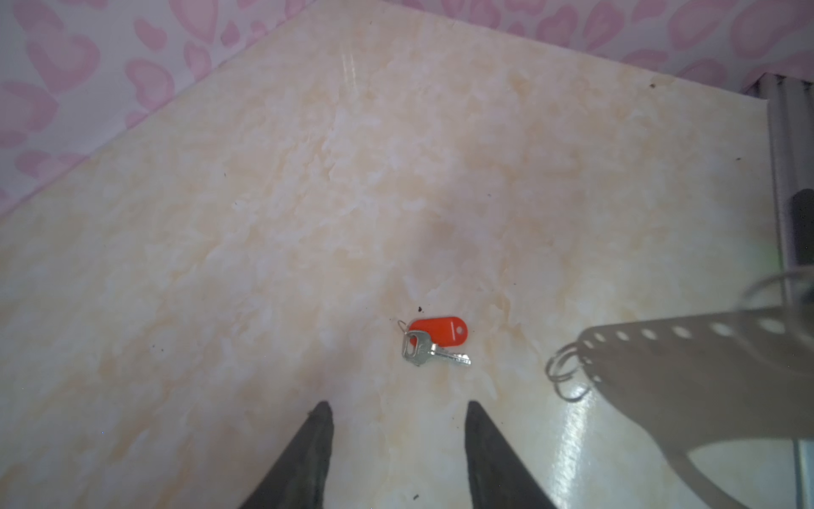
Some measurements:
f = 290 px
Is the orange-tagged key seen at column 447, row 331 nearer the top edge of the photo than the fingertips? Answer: yes
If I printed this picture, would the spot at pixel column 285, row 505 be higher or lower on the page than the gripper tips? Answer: lower
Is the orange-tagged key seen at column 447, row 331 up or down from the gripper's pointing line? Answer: down
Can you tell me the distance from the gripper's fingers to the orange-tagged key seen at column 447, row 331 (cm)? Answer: 14.4
